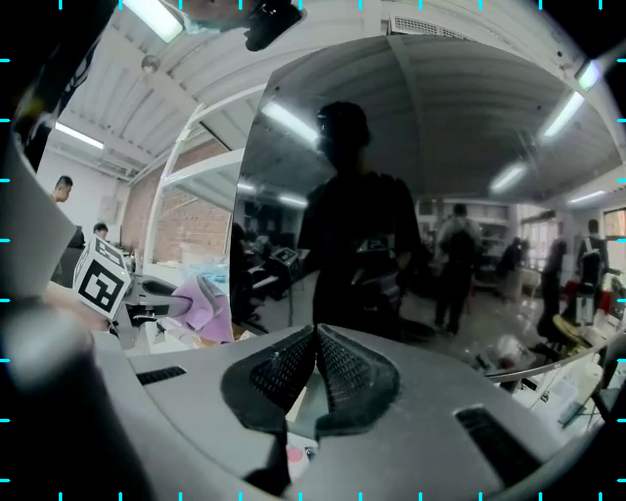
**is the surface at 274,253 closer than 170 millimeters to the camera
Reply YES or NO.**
NO.

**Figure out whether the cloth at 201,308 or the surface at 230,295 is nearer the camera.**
cloth at 201,308

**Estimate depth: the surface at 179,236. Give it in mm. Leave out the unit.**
1355

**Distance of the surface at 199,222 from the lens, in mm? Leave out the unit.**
1259

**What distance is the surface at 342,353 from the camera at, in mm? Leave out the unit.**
77

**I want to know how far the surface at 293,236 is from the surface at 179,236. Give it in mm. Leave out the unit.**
1940

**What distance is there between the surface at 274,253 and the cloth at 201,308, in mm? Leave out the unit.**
166

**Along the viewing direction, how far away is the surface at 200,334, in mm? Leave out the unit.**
222

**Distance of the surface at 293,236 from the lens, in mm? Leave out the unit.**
213

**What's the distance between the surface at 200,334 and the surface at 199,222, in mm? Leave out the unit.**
1494

